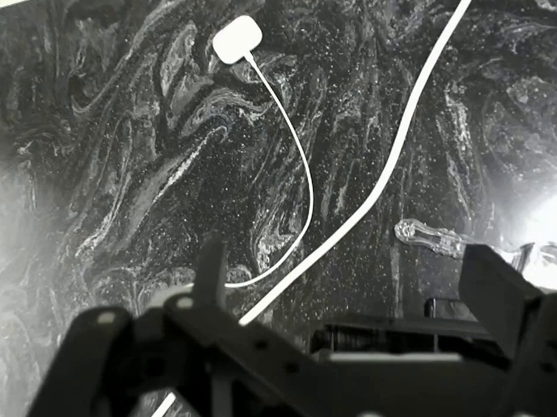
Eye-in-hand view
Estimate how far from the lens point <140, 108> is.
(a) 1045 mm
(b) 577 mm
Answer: (b)
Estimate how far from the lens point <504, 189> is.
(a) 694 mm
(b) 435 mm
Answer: (b)
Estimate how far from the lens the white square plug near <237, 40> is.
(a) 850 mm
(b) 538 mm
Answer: (b)
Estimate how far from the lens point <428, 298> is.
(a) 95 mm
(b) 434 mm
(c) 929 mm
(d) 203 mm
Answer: (b)
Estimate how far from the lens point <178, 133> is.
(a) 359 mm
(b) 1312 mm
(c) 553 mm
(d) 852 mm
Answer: (c)
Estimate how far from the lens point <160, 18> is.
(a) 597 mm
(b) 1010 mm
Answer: (a)
